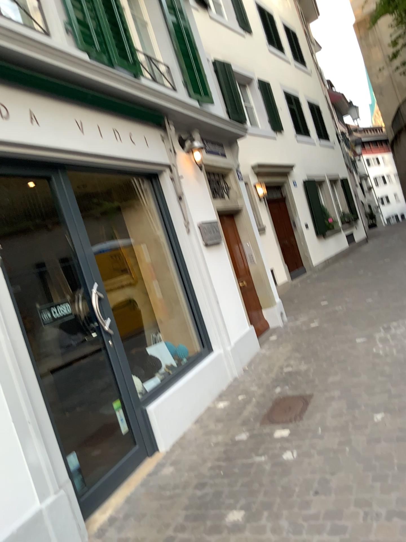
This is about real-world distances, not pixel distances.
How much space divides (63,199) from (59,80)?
2.87ft

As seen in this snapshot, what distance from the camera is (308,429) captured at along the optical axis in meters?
3.18

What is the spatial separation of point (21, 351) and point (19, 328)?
0.46ft

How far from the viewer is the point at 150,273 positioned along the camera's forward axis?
4.95m

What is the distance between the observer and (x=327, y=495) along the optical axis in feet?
7.81

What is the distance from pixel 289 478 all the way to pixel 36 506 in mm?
1421

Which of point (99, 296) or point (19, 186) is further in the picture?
point (19, 186)

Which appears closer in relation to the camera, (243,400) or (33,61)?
(33,61)

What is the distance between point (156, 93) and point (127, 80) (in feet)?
1.64

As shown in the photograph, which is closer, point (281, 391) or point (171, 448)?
point (171, 448)

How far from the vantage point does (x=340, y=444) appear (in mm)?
2854

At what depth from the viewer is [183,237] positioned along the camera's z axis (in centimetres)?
486

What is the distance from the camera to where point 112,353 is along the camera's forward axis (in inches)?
138

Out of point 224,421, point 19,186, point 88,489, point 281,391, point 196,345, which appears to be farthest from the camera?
point 196,345

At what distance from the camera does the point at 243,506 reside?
2.50 m

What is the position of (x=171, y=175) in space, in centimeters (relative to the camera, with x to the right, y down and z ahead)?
(-35, -100, 481)

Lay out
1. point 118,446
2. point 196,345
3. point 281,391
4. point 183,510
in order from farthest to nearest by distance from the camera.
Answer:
point 196,345 → point 281,391 → point 118,446 → point 183,510

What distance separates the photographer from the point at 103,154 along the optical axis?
150 inches

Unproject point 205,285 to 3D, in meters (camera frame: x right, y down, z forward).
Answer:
(0.02, 0.18, 4.92)

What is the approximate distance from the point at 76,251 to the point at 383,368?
8.96ft

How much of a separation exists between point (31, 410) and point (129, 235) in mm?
2707

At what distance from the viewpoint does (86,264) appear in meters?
3.48

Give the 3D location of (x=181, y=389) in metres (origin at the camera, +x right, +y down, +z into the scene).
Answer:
(-0.20, 1.08, 4.04)
